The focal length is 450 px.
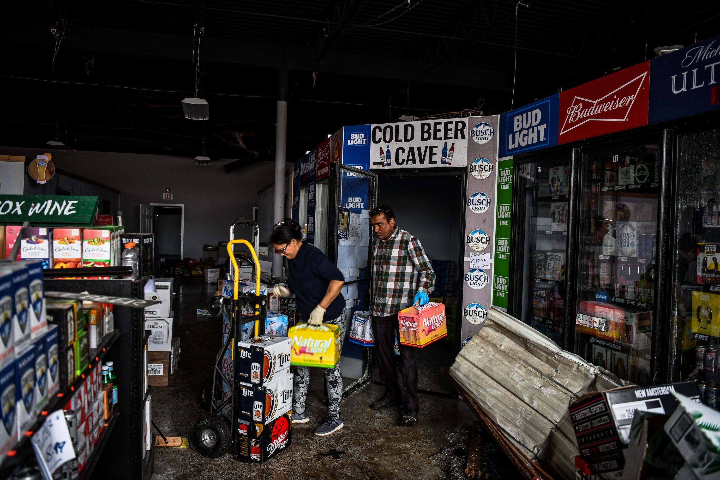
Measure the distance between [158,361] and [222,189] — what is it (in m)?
12.2

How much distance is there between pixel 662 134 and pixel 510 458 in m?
2.32

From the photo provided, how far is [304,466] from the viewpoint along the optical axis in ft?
10.3

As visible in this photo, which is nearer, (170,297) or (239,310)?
(239,310)

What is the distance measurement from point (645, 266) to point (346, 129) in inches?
130

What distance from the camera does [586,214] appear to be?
3754mm

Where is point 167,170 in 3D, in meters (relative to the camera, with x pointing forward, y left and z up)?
(15.84, 6.77, 2.43)

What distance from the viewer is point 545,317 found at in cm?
421

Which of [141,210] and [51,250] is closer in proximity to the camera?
[51,250]

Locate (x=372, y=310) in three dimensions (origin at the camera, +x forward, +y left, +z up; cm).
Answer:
(421, -11, -66)

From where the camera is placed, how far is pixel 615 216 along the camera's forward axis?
12.0 feet

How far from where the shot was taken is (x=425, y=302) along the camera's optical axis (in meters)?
3.87

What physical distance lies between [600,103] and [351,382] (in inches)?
140

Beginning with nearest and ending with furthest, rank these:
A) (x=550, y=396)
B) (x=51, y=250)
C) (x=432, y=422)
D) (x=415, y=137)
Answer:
(x=51, y=250) < (x=550, y=396) < (x=432, y=422) < (x=415, y=137)

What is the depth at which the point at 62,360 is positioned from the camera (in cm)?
163

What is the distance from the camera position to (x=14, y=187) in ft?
27.2

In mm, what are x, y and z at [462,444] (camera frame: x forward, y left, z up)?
(3564, -811, -1619)

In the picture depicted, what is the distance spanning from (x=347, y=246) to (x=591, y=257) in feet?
7.52

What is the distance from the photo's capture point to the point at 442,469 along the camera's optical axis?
3.19m

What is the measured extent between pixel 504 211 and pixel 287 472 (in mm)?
2978

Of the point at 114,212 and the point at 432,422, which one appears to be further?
the point at 114,212

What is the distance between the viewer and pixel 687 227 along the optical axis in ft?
9.83

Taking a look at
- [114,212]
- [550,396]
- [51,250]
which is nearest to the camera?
[51,250]
